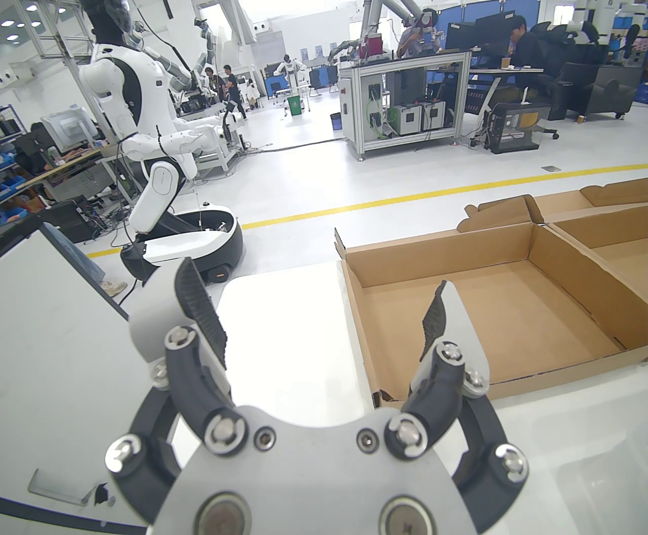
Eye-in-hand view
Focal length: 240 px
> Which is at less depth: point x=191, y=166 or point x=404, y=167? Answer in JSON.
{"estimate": "point x=191, y=166"}
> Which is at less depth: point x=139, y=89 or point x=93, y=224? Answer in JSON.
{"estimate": "point x=139, y=89"}
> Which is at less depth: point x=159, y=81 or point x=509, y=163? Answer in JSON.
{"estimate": "point x=159, y=81"}
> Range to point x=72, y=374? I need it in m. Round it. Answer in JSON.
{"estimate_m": 0.4}
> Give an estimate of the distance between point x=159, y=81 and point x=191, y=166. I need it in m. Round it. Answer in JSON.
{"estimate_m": 0.4}
